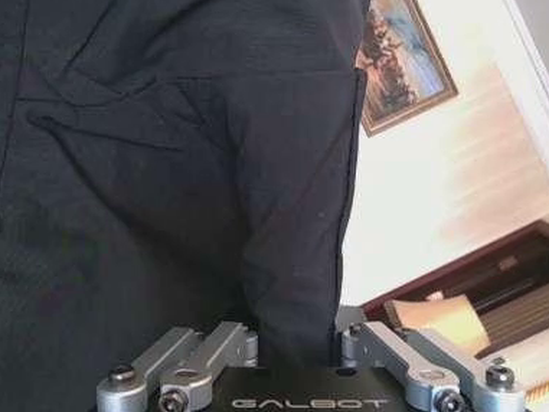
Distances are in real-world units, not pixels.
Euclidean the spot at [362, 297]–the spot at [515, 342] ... 3.9 ft
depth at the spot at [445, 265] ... 12.1 ft
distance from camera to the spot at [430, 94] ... 11.6 ft
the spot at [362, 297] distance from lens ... 11.8 ft
